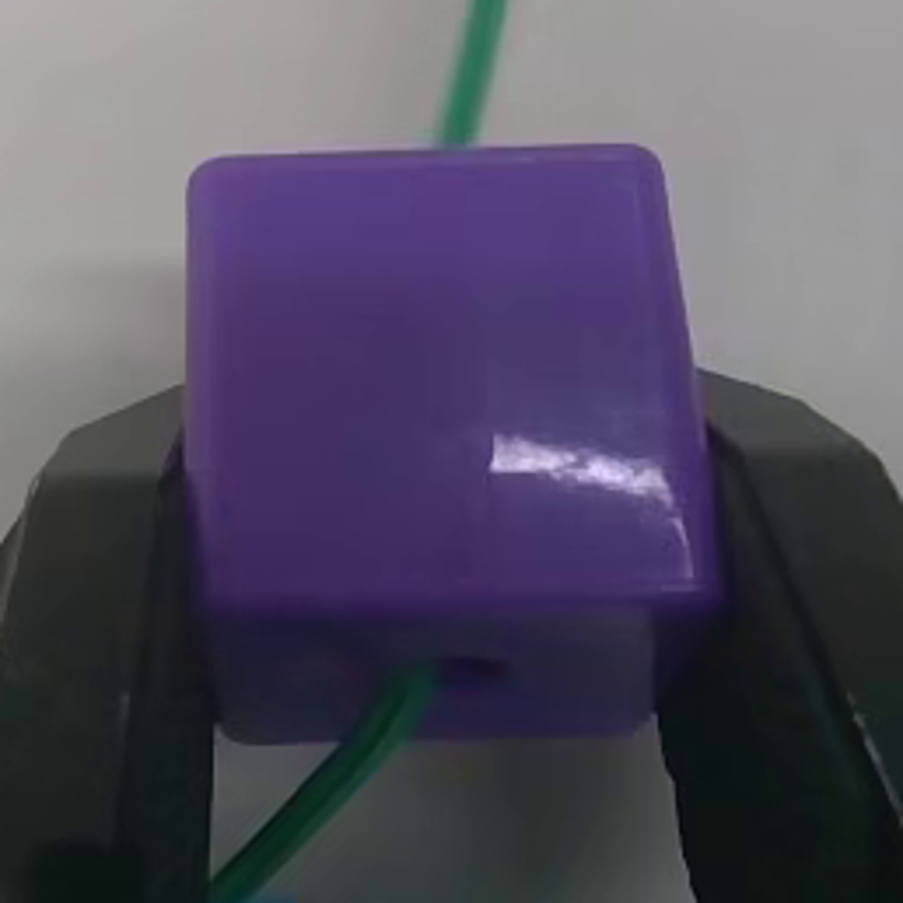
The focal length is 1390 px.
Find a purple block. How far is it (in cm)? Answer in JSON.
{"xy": [449, 463], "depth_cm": 7.5}
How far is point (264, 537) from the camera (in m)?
0.075
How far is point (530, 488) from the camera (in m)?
0.075
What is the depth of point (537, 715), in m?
0.090
